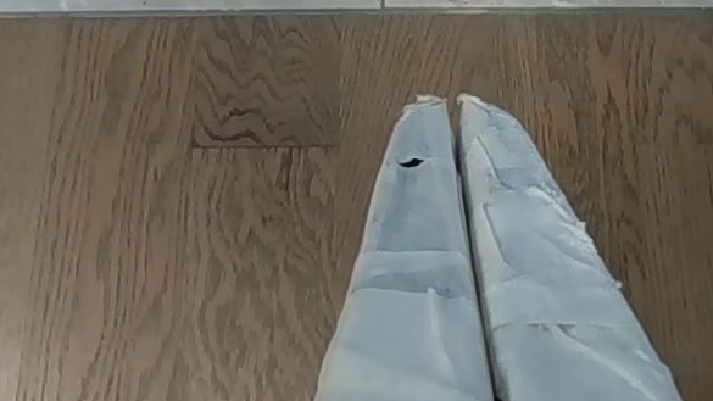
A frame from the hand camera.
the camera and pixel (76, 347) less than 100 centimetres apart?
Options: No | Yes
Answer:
Yes
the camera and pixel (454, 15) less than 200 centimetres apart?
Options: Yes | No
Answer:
Yes
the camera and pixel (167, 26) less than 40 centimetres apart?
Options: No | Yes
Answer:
No
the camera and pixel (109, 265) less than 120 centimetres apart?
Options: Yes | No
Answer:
Yes
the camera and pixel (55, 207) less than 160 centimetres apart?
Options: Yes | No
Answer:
Yes
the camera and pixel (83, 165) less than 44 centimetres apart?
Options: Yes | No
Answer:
No
